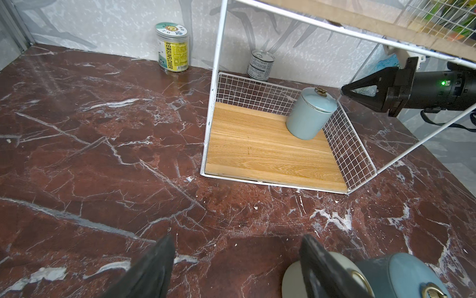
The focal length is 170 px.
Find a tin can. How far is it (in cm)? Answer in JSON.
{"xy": [261, 62], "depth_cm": 49.8}
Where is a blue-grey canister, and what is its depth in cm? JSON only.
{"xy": [314, 108], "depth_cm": 34.4}
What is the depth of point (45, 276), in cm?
18.4
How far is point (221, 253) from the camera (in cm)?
23.5
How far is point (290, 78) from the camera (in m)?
0.630
